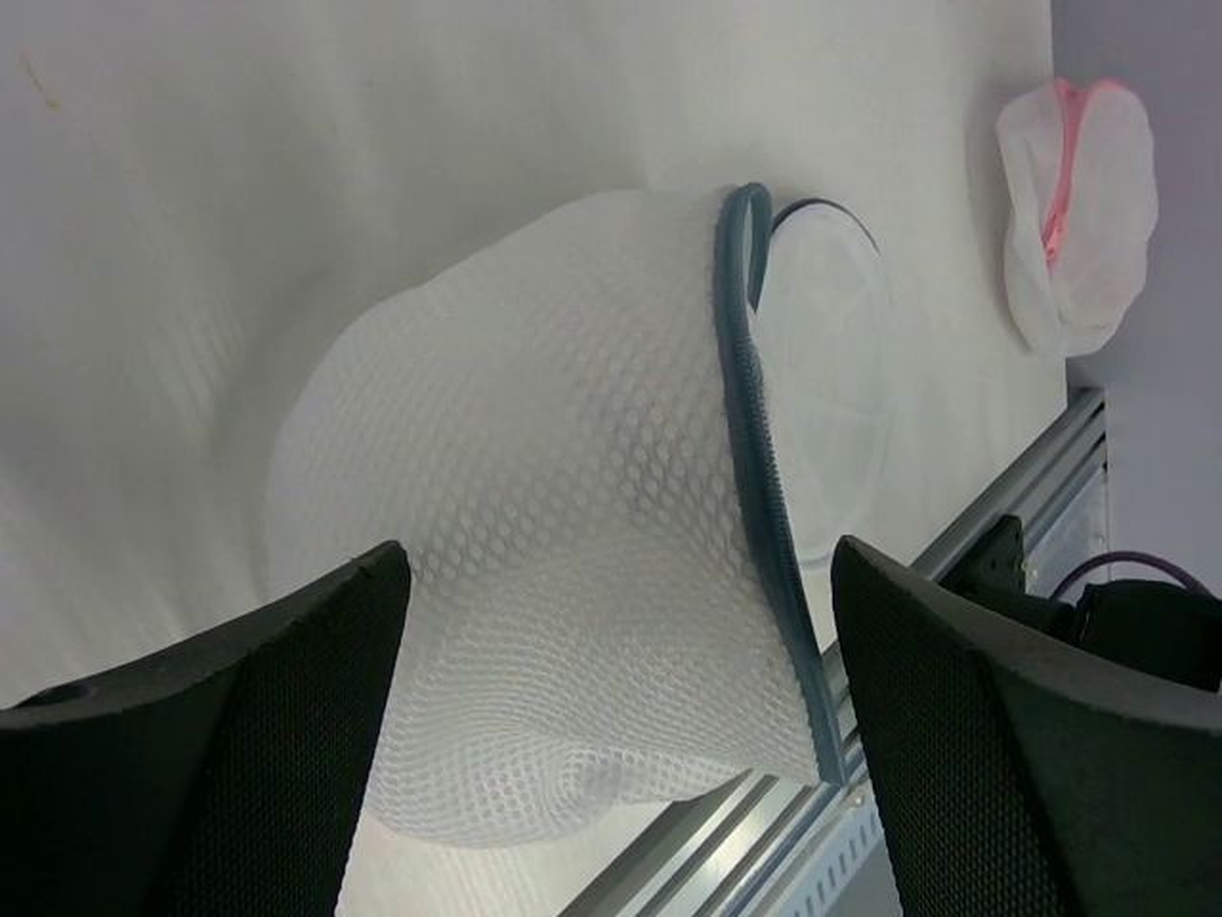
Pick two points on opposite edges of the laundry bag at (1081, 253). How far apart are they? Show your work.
Physical size ≈ 17.9 cm
Endpoints: (1073, 88), (1086, 353)
Apparent size = √((1086 - 1073)² + (353 - 88)²) = 265 px
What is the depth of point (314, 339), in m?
0.203
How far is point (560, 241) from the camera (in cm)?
16.5
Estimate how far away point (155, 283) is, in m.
0.177
